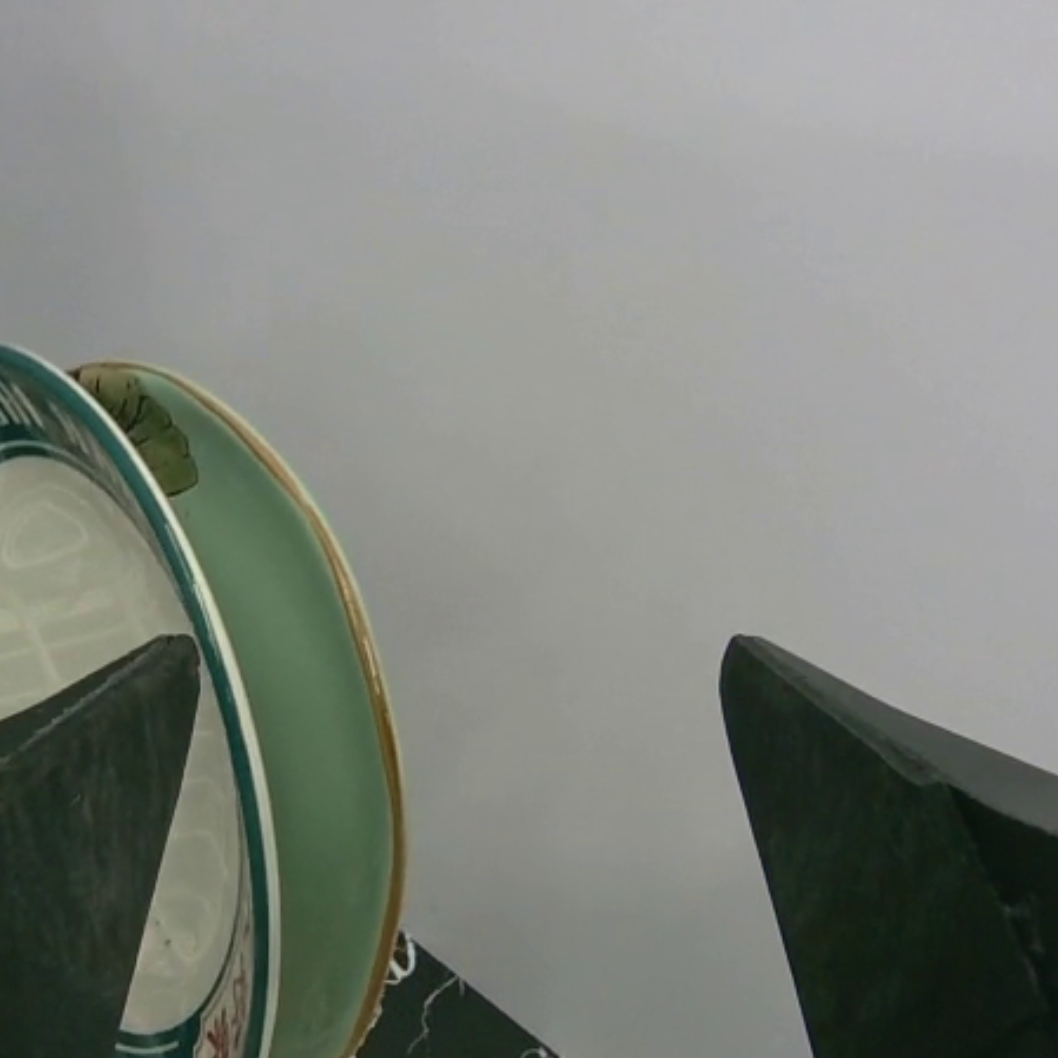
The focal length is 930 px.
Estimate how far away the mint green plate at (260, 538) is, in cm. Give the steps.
True size ≈ 14.8 cm
Opposite edges: (191, 384), (362, 1033)
Size in pixels = √((362 − 191)² + (1033 − 384)²) = 671 px
Depth = focal length × true size ÷ size in pixels = 930 × 14.8 ÷ 671 = 20.5 cm
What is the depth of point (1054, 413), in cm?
32.3
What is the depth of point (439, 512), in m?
0.421
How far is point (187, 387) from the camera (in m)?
0.213
